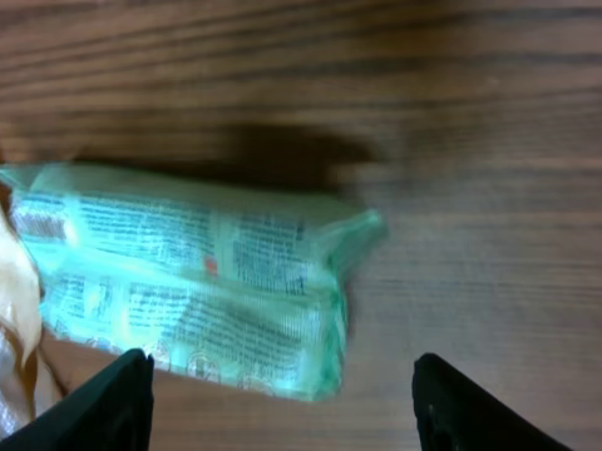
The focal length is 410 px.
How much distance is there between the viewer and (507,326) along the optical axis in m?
0.137

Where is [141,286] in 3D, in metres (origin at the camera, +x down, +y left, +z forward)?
(0.019, 0.051, 0.129)

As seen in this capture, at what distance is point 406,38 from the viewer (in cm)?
10.1

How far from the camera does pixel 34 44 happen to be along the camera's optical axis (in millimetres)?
120

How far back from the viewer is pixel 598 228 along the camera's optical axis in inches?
4.52

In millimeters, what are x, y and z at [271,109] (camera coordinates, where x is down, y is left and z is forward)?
(-33, 8, 116)

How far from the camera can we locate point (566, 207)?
114 millimetres

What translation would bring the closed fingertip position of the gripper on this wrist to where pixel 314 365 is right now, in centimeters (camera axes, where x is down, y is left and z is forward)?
(0.8, -0.6, 2.9)

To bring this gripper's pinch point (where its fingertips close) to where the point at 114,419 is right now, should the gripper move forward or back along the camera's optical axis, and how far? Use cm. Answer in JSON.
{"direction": "back", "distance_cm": 1.9}

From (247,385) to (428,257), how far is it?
71 mm

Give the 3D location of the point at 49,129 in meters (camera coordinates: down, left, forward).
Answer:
(-0.032, 0.084, 0.134)

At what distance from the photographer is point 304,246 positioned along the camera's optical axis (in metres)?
0.104

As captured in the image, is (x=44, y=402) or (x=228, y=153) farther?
(x=44, y=402)

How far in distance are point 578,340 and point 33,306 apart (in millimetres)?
216

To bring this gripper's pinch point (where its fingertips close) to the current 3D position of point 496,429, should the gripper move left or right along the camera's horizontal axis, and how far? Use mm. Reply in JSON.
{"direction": "right", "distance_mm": 31}

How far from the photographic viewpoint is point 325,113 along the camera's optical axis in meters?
0.114

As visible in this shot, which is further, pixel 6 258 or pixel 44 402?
pixel 44 402

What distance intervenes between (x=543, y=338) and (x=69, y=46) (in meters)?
0.176

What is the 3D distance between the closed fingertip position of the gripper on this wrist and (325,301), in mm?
23

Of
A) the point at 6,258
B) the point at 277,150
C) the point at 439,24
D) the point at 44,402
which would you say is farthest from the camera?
the point at 44,402

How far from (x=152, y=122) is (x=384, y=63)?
7.1cm

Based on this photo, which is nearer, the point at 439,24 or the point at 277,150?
the point at 439,24

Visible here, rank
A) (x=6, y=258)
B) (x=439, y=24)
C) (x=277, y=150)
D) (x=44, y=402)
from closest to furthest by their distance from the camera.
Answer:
(x=439, y=24) → (x=277, y=150) → (x=6, y=258) → (x=44, y=402)

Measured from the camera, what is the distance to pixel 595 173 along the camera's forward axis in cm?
10.8

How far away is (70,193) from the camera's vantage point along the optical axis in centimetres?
11.8

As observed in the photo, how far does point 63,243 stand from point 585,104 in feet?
0.496

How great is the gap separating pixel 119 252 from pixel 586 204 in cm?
13.5
